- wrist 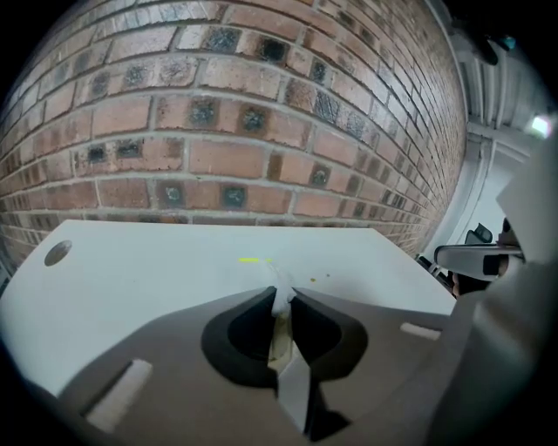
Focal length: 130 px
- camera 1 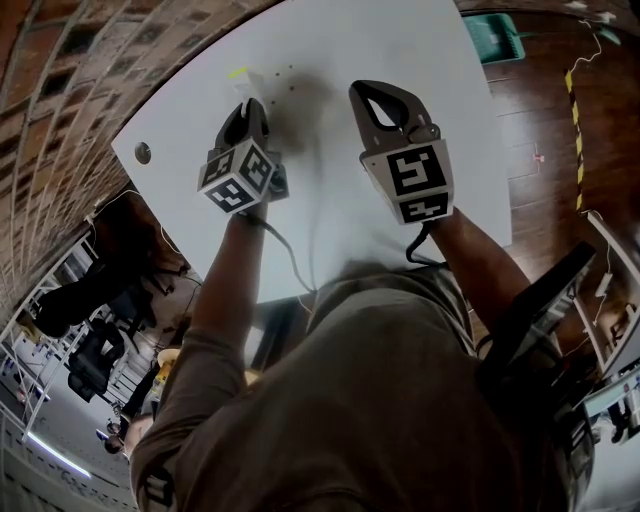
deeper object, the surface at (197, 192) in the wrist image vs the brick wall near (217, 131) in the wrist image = the surface at (197, 192) in the wrist image
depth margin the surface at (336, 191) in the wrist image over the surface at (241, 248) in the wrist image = 9 cm
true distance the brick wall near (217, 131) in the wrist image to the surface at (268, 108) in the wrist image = 8 cm
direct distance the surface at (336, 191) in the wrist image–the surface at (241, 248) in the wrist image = 23 cm
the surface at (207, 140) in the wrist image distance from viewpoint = 15 cm
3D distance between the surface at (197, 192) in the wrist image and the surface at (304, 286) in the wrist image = 20 cm
